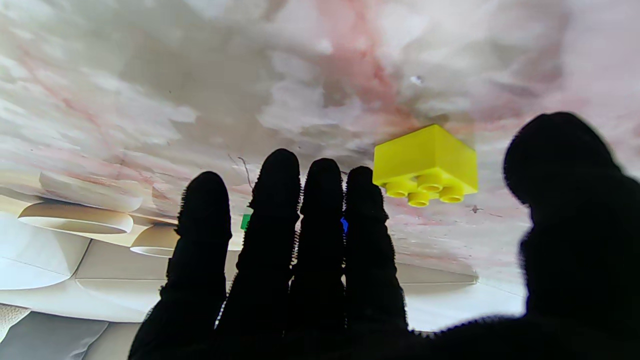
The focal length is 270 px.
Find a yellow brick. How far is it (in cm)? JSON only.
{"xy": [425, 165], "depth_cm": 10.5}
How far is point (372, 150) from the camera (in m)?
0.139
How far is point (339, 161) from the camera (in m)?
0.157
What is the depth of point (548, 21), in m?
0.065
